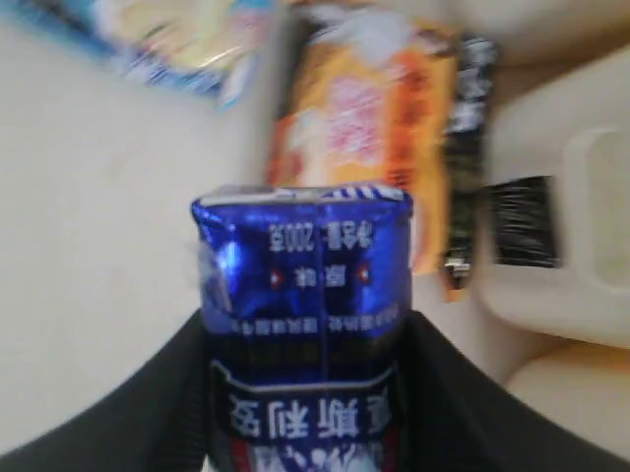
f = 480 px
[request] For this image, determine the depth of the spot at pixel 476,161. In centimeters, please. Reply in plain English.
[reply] 30.2 cm.
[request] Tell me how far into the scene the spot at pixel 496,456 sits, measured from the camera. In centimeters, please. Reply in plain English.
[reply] Its depth is about 6.0 cm.
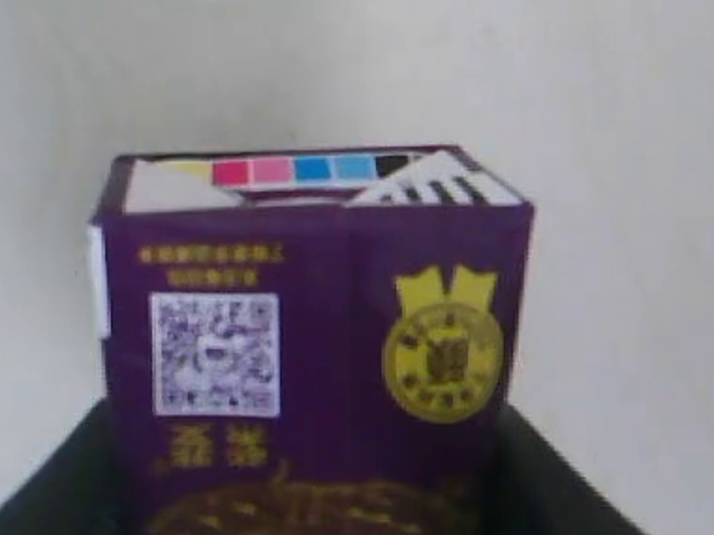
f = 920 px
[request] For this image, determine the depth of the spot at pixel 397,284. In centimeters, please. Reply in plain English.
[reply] 8.7 cm.
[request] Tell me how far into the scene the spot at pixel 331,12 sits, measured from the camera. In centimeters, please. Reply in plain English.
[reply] Its depth is about 15.6 cm.
